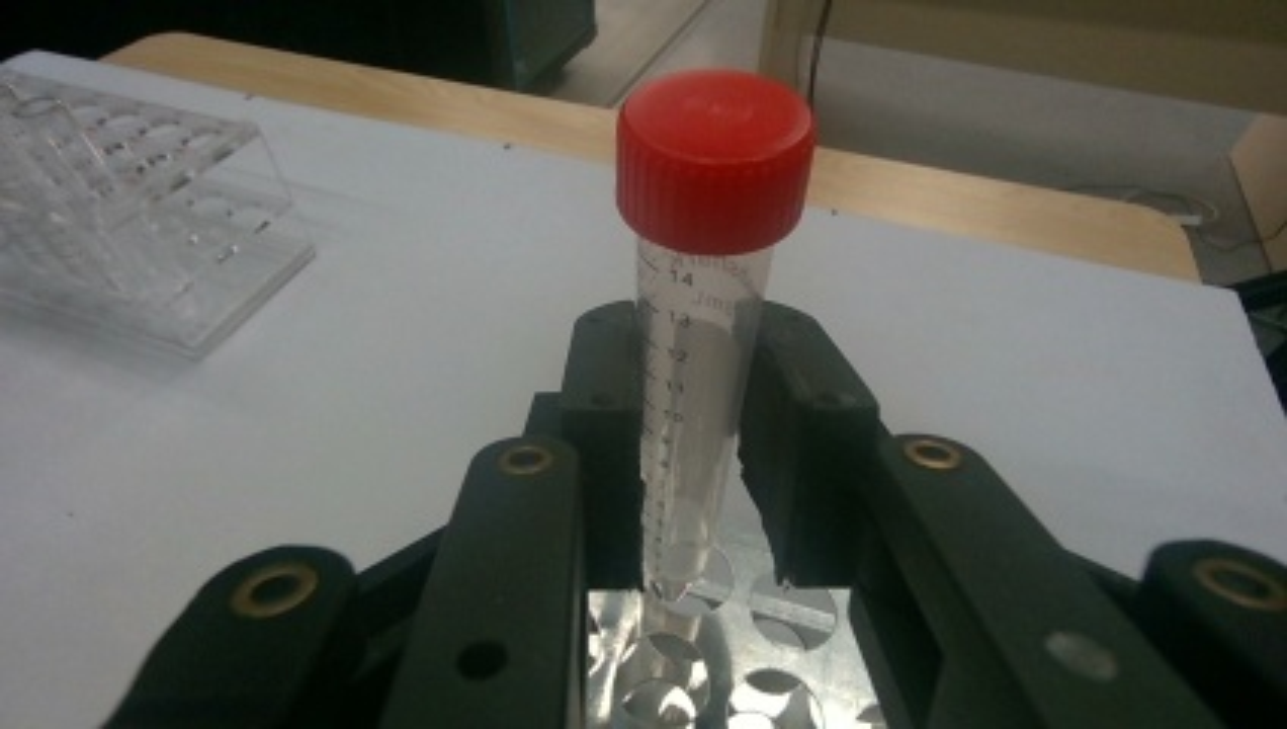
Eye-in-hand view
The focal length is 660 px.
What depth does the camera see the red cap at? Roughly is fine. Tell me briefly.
That's 61 mm.

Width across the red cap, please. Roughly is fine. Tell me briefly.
Just about 18 mm.

